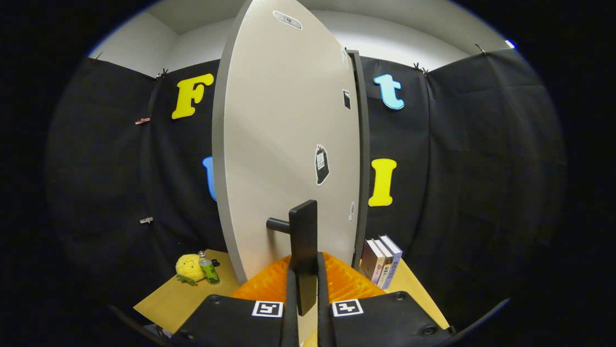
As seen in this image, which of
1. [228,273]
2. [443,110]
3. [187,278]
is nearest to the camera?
[187,278]

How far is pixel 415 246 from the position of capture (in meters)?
0.984

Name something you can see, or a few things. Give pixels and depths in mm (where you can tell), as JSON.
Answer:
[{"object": "wooden tabletop", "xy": [171, 303]}, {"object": "pale grey shoe cabinet door", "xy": [281, 137]}, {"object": "small green bottle", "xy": [208, 269], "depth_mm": 527}, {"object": "black bar handle", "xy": [303, 237]}]

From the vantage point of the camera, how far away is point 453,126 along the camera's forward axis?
743mm

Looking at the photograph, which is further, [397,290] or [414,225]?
[414,225]

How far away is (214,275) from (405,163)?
3.778 feet

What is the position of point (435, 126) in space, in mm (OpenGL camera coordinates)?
(785, 336, -879)

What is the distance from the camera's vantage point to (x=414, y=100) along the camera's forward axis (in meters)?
0.893

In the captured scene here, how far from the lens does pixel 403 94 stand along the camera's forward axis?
0.883m

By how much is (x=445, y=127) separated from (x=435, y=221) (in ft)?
2.131

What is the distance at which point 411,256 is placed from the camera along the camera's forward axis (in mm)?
998

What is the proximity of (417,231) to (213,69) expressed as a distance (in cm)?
172.4

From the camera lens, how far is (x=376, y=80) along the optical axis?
0.860 metres

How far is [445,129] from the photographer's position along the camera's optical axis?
0.805 meters

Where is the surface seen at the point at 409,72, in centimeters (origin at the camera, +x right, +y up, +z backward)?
(66.0, 76.8, -86.7)

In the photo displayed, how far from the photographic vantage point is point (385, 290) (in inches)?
20.57

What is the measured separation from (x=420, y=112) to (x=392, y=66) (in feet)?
1.261

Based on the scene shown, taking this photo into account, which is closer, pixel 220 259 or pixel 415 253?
pixel 220 259
